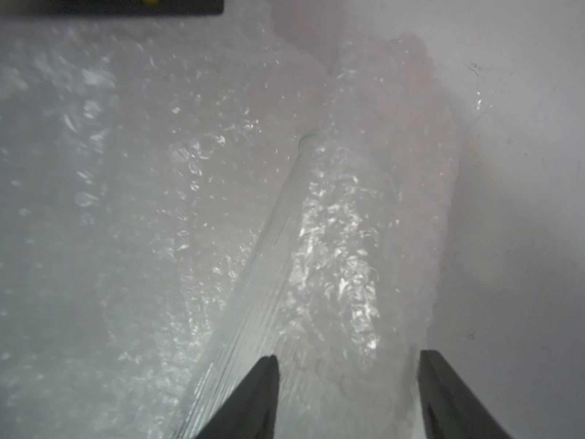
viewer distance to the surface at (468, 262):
6.4 inches
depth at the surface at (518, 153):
6.6 inches
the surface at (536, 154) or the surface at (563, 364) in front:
the surface at (563, 364)
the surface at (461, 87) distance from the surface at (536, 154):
2.9 inches
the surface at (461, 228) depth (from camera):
6.5 inches
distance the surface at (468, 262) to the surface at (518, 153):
3.5 inches
